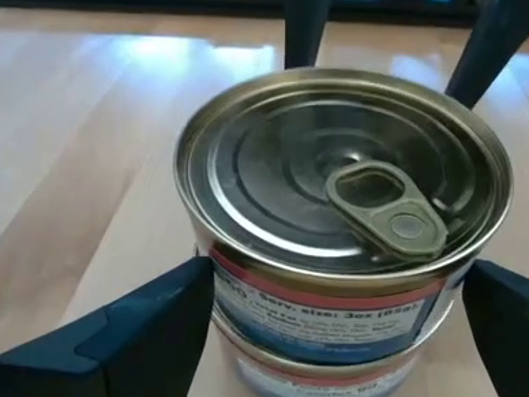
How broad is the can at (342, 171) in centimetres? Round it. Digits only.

8

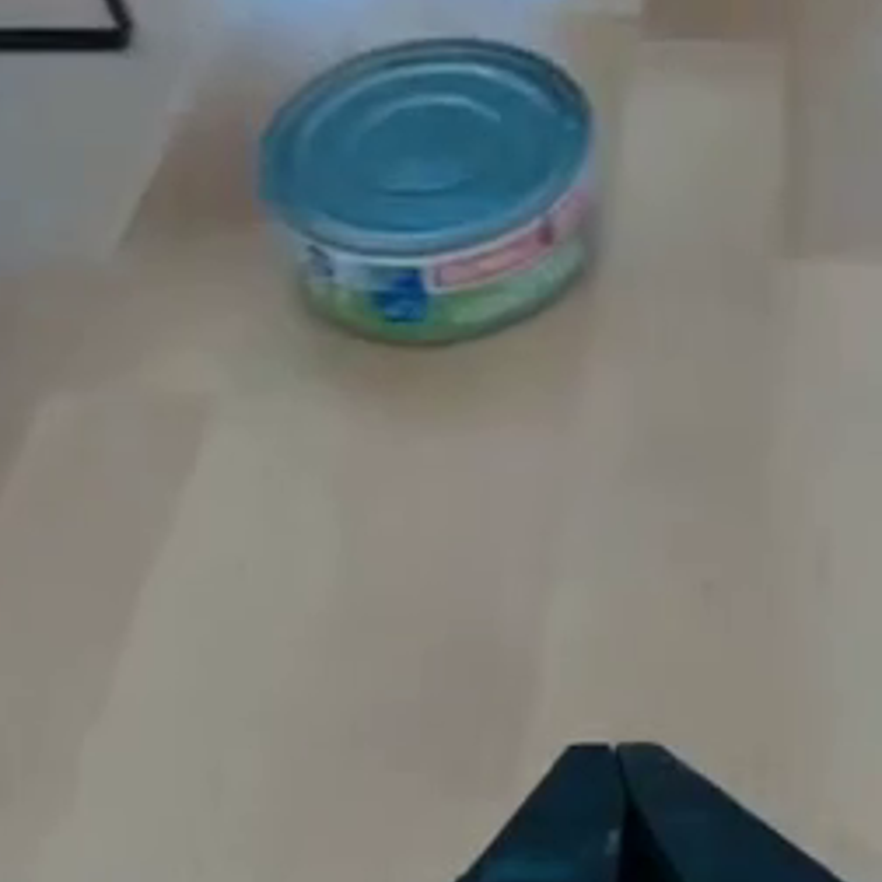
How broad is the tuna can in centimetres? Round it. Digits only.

8

